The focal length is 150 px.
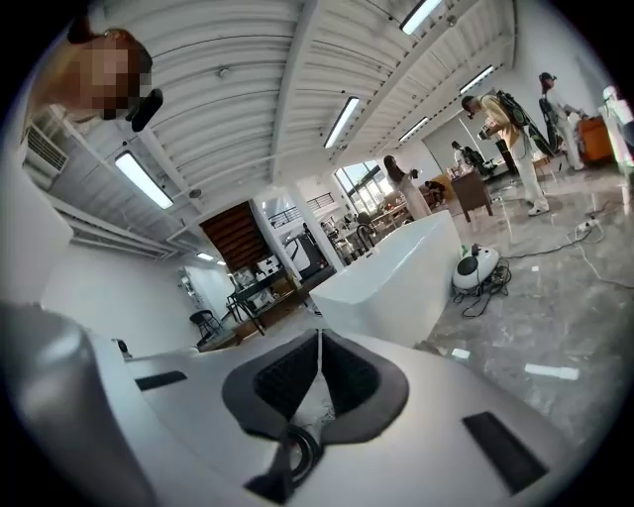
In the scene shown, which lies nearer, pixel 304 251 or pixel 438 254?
pixel 438 254

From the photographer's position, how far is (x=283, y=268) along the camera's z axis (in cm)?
263.7

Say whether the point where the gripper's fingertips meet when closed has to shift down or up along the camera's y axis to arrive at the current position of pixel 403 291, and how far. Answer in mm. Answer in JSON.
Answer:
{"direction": "down", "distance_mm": 142}

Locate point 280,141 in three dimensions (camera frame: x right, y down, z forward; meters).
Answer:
(-0.644, -1.925, 2.091)

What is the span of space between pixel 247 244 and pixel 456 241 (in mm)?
4848

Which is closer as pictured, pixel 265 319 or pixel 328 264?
pixel 265 319

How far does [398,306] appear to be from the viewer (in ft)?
2.403

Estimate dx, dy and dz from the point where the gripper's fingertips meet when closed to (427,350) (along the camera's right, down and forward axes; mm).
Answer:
(614, 474, 547)

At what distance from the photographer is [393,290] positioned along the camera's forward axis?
2.395 ft

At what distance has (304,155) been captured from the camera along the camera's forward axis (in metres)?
3.172

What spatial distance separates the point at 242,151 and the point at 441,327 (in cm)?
337.7

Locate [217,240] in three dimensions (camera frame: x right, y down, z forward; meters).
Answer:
(-2.802, -0.451, 3.638)

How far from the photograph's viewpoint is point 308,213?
11.324ft

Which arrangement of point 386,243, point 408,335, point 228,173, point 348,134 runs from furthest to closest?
1. point 348,134
2. point 228,173
3. point 386,243
4. point 408,335

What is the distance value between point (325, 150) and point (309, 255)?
275.9 centimetres

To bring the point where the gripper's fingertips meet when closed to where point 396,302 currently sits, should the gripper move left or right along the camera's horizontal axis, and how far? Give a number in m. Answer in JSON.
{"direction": "right", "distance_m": 0.418}

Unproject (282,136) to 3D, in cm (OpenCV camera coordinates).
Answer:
(-59.4, -195.2, 200.5)

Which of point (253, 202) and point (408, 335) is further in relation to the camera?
point (253, 202)

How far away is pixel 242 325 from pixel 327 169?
438.2cm

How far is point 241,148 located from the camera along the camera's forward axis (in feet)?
6.520

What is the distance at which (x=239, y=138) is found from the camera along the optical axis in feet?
5.832

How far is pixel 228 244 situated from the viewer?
393.8 centimetres

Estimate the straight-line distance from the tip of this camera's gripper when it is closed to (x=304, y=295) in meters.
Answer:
3.164

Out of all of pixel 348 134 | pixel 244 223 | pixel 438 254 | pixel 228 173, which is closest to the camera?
pixel 438 254

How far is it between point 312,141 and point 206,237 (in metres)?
3.584

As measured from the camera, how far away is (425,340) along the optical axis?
0.801 m

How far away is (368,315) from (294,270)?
2.867 meters
